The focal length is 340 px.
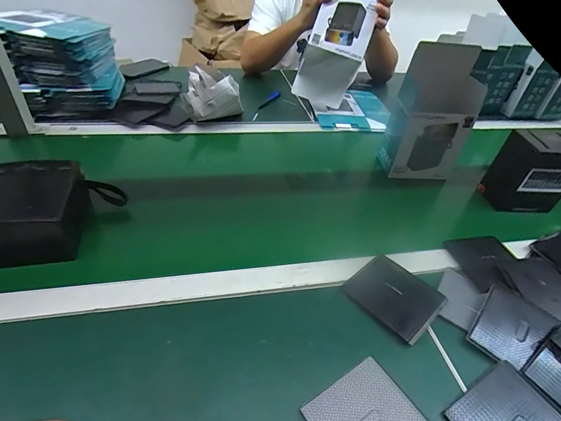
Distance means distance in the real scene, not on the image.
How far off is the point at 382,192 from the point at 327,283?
338 millimetres

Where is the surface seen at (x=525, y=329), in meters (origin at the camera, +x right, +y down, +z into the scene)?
(0.319, 0.155, 0.442)

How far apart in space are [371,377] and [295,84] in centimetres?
72.5

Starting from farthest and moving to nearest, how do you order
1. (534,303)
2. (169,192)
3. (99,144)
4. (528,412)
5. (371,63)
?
(371,63) > (99,144) > (169,192) > (534,303) > (528,412)

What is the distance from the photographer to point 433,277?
0.512 m

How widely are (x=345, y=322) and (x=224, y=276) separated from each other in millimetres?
174

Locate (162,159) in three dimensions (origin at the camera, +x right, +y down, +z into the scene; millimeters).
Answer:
(-287, -123, 823)

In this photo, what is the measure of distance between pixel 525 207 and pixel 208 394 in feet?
2.145

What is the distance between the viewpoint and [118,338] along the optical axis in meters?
0.398

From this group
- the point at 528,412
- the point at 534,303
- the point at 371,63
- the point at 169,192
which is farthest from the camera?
the point at 371,63

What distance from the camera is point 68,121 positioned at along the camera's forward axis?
2.373 ft

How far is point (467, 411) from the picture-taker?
0.367 metres

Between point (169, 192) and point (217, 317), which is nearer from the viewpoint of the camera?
point (217, 317)

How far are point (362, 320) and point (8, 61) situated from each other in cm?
75.8

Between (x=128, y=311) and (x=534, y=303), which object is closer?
(x=128, y=311)

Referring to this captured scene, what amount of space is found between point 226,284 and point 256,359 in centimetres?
11.0

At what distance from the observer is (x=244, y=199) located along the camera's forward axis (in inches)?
25.33

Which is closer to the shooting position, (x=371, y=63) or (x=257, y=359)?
(x=257, y=359)

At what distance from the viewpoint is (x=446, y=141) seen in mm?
663

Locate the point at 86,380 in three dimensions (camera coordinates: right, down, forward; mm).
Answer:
(-205, 180, 359)

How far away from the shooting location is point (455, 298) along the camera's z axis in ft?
1.565

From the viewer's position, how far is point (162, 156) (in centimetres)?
81.6

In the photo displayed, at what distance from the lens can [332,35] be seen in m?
0.811
